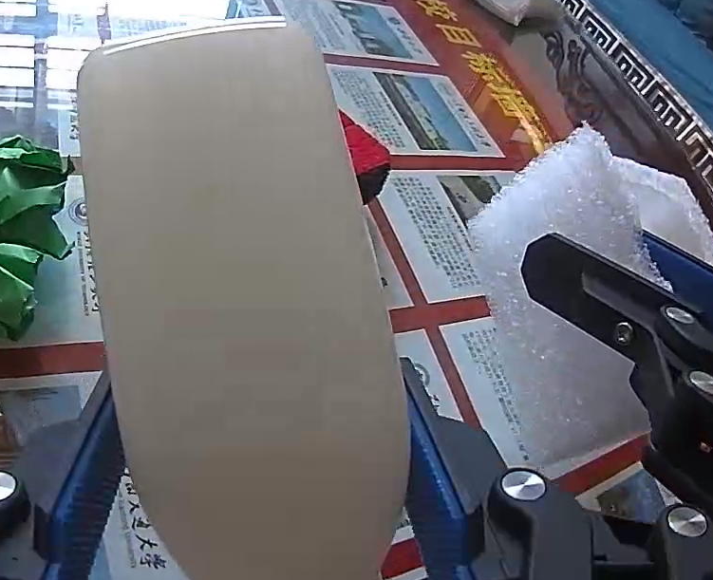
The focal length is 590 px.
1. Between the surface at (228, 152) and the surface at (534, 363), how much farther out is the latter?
0.076 m.
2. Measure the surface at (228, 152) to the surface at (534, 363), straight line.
0.115 m.
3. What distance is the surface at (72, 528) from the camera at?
0.073 m.
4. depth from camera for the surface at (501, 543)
0.076 m.
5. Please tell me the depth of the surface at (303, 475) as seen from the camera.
0.088 m.
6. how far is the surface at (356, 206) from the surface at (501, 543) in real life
0.059 m.
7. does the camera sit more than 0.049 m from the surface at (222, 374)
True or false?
True.
